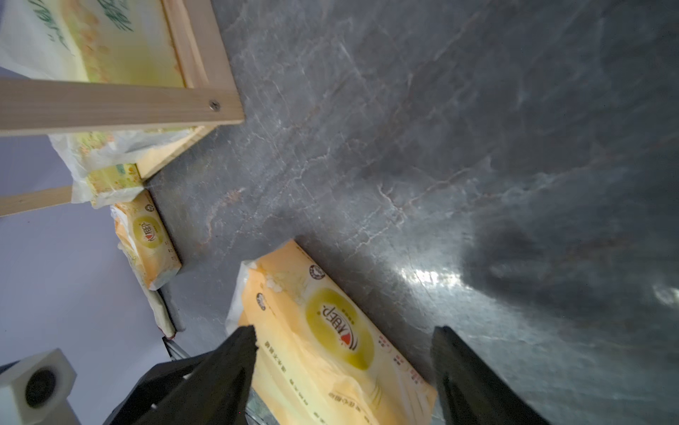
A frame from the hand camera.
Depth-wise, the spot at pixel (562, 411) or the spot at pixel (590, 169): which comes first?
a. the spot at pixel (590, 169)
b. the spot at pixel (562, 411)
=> a
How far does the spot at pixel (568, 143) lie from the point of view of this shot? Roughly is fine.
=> 3 in
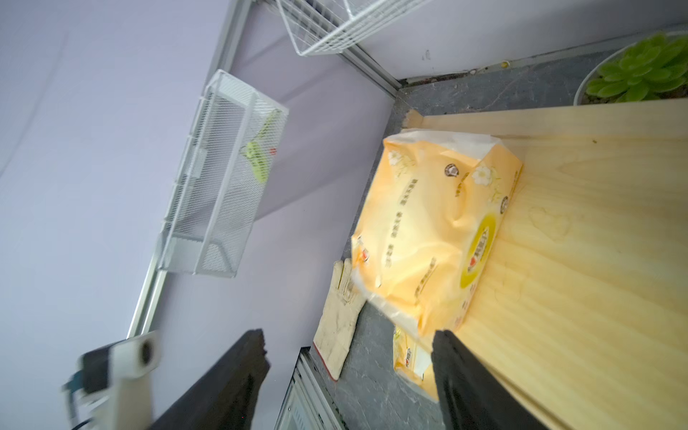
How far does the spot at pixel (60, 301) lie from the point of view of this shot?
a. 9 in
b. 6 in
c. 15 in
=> c
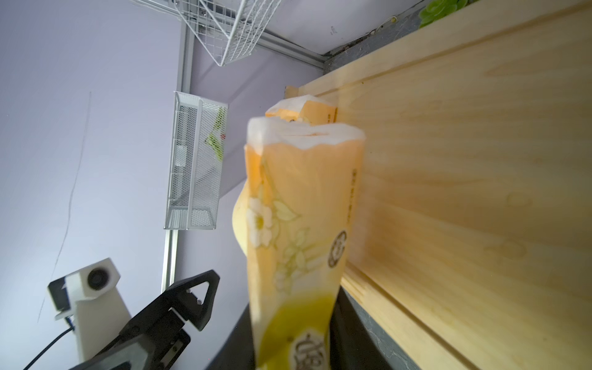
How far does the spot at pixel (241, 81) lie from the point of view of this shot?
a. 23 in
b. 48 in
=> a
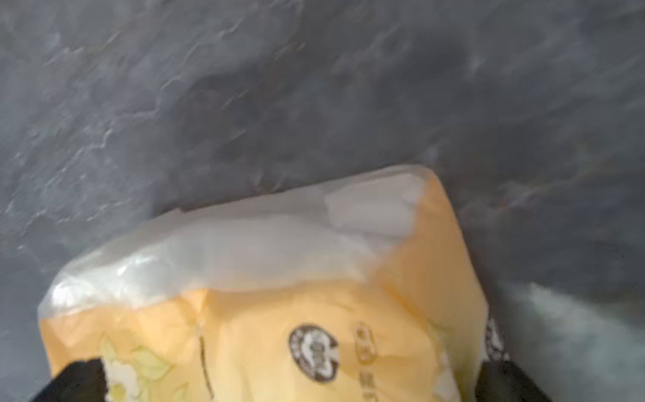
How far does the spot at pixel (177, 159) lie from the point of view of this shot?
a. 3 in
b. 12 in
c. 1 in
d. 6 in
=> d
